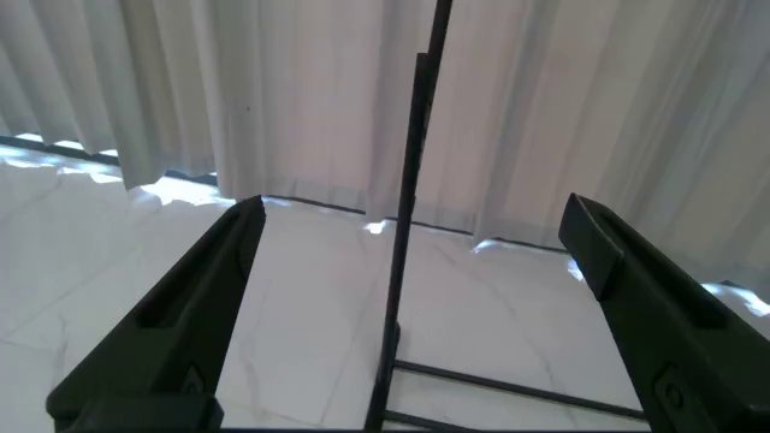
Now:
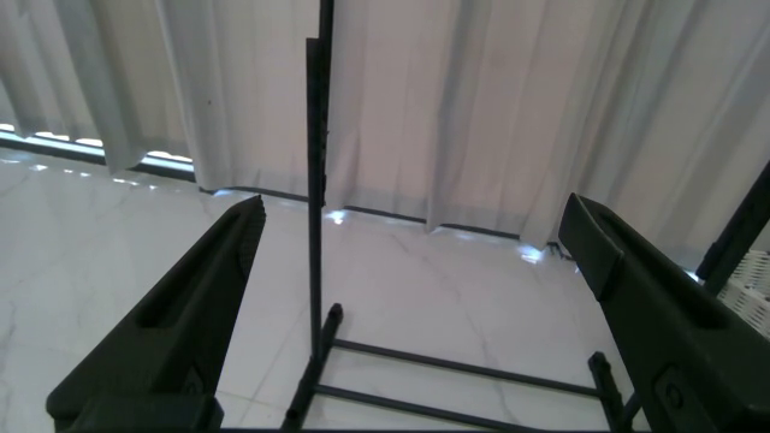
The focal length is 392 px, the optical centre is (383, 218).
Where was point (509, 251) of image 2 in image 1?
[559, 267]
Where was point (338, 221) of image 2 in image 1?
[376, 231]
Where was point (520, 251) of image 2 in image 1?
[567, 266]
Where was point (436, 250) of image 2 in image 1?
[482, 264]
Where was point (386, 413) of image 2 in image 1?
out of view
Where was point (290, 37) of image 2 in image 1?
[341, 40]
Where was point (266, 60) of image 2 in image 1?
[312, 65]
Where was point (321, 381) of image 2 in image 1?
[388, 407]
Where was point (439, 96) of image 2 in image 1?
[493, 106]
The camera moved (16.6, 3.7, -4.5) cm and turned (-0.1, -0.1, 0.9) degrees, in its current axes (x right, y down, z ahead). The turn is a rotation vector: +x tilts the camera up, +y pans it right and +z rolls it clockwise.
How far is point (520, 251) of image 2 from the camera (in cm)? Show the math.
In image 1: (567, 266)
Lens distortion: small
Without the rotation = (567, 266) rotated by (0.1, 0.1, -0.9) degrees = (569, 262)
Disparity in x = 569 - 520 = 49 px
Pixels from centre = 569 - 383 = 186 px
Depth = (focal length * move right - pixels from centre * move ahead) / disparity = (392 * 16.6 - 186 * (-4.5)) / 49 = (6507.2 - (-837)) / 49 = 7344.2 / 49 = 149.9 cm
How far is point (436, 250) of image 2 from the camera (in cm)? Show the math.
In image 1: (482, 264)
Lens distortion: small
Without the rotation = (482, 264) rotated by (0.1, 0.1, -0.9) degrees = (483, 262)
Disparity in x = 483 - 436 = 47 px
Pixels from centre = 483 - 383 = 100 px
Depth = (focal length * move right - pixels from centre * move ahead) / disparity = (392 * 16.6 - 100 * (-4.5)) / 47 = (6507.2 - (-450)) / 47 = 6957.2 / 47 = 148.0 cm
